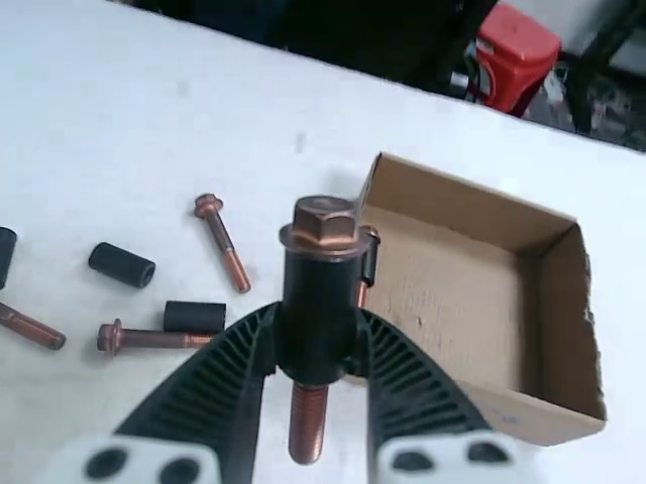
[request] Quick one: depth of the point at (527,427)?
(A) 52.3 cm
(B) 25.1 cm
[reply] B
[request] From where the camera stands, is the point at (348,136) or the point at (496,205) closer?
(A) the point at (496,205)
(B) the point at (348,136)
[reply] A
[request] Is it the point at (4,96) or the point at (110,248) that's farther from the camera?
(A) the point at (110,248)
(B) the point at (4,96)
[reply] B
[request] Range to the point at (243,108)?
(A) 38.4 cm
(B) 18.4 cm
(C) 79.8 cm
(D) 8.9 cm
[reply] A
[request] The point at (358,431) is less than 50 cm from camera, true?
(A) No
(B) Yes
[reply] B
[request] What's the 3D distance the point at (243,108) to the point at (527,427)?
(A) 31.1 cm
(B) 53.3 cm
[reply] A
